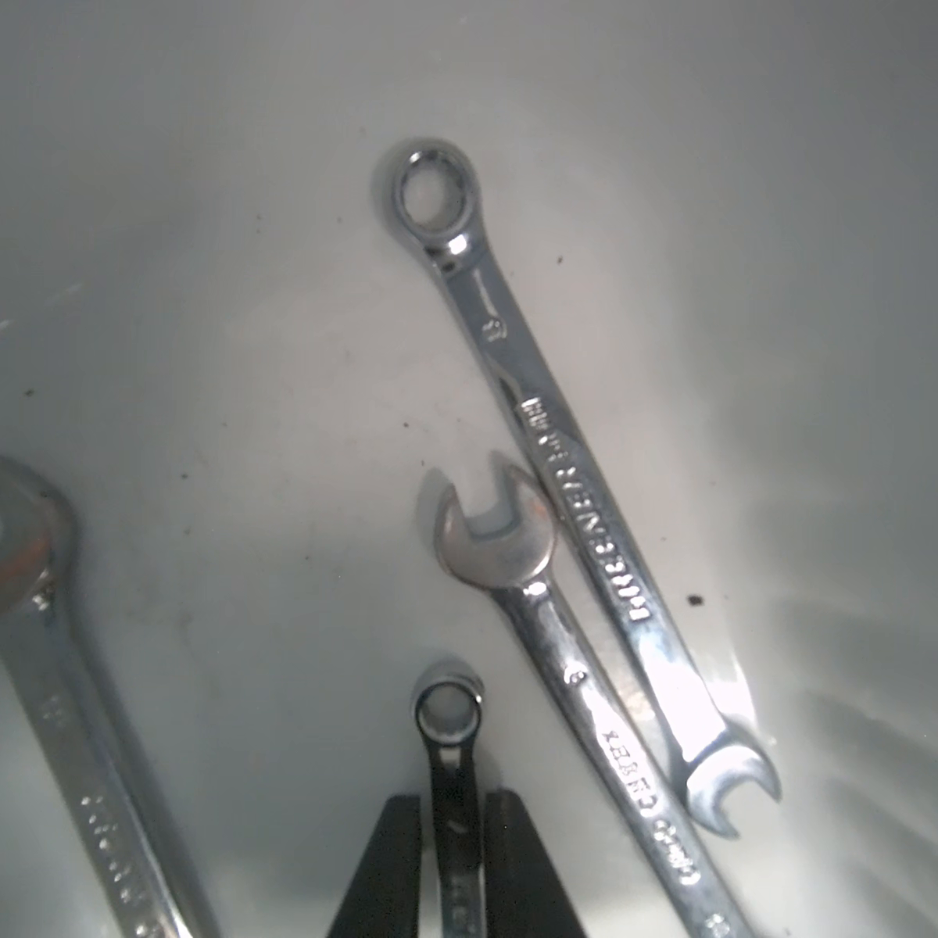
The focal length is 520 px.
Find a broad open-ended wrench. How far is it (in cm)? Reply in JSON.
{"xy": [721, 757], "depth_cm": 9.1}
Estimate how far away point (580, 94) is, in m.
0.08
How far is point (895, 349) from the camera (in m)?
0.08
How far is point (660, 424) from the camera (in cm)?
8.6
